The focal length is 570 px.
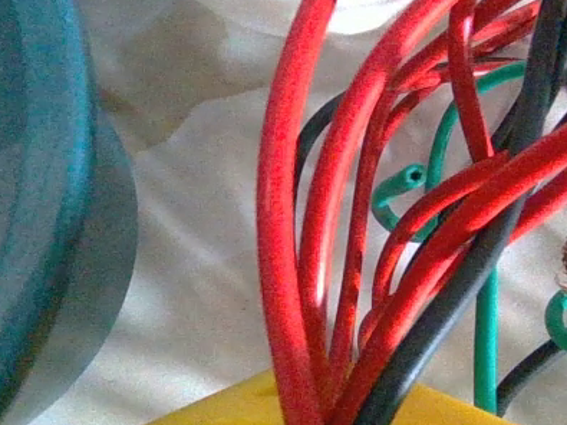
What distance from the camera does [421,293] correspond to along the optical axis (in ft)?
0.203

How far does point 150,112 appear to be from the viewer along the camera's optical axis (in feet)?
0.414

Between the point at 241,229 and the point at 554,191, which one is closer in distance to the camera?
the point at 554,191

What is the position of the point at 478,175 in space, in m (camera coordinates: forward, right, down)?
(0.074, 0.026, -0.005)

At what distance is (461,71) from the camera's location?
0.085m

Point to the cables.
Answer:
(524, 211)

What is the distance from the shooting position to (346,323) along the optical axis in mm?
99

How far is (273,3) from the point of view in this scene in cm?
11.2

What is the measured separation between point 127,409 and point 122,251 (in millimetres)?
31

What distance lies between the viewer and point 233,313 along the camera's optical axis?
11.8cm

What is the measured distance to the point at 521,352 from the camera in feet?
0.374

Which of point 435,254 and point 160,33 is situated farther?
point 160,33

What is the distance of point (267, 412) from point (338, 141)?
3.7 cm

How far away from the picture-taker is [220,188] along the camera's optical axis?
0.123 meters

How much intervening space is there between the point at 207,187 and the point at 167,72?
2.8cm

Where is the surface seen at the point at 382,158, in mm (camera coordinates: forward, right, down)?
(123, 22, -12)

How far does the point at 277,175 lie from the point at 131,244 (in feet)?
0.238
